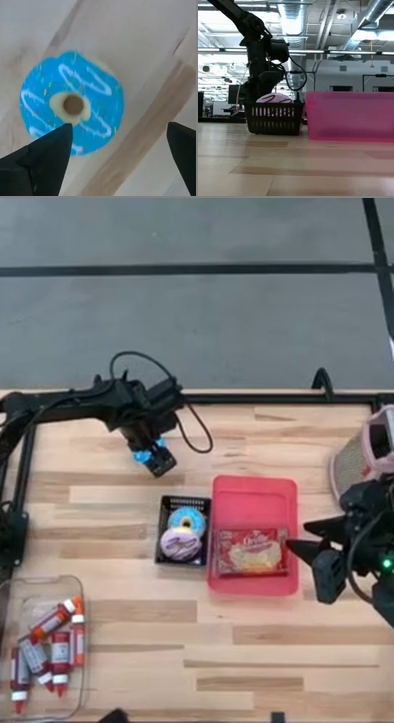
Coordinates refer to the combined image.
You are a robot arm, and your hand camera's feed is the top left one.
Operator: From the fingertips, how far forward (along the gripper axis) is the blue doughnut @ (71, 109) in centimetres? Leave out the unit.
Robot: 2.9
Operator: do i go right to grab the blue doughnut @ (71, 109)?
Robot: nope
Operator: Tell me whether the blue doughnut @ (71, 109) is above or below the gripper axis in the wrist view, and how far. In centimetres, please.
Robot: 0.2 up
